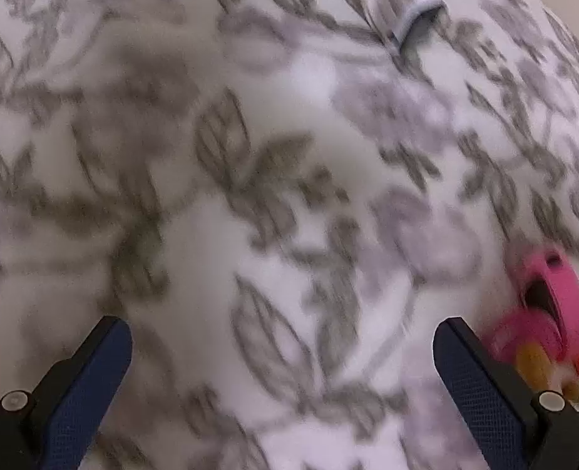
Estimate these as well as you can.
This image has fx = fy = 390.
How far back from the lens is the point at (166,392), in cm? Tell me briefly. The point at (166,392) has a depth from the camera of 14.1 centimetres.
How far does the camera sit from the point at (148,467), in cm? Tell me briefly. From the viewpoint of this photo, the point at (148,467) is 13.0 centimetres away.
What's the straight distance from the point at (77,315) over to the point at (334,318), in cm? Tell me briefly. The point at (334,318) lies at a distance from the point at (77,315) of about 10.9 centimetres.
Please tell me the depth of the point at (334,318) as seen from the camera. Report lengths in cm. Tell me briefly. The z-distance from the camera to the point at (334,318) is 16.3 centimetres.
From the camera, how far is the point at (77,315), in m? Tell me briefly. In camera coordinates, the point at (77,315) has a depth of 0.140 metres.
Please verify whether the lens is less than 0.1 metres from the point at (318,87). no
